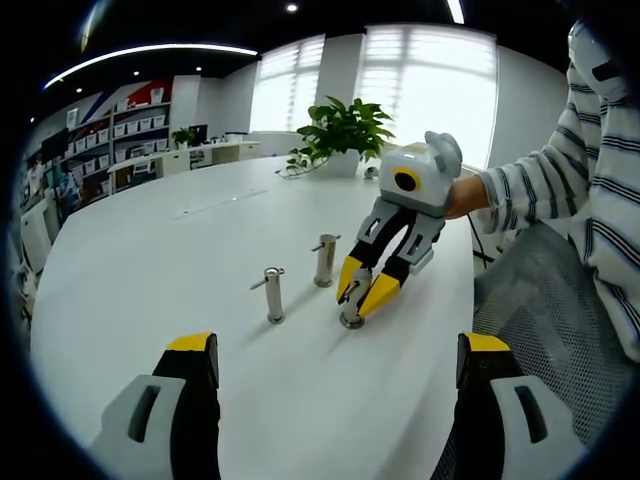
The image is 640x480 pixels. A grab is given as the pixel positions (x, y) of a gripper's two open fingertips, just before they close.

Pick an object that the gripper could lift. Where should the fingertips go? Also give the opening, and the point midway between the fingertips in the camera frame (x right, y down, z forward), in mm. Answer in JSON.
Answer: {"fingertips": [[246, 290], [297, 307]], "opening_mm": 55, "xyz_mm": [-60, 52, 189]}

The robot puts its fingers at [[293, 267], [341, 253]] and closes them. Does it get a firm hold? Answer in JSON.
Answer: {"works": true}

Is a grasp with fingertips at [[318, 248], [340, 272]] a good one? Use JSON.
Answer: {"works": true}

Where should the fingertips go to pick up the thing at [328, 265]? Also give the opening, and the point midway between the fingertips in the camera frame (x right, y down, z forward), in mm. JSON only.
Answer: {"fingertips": [[306, 255], [344, 267]], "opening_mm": 50, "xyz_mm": [-11, 21, 253]}

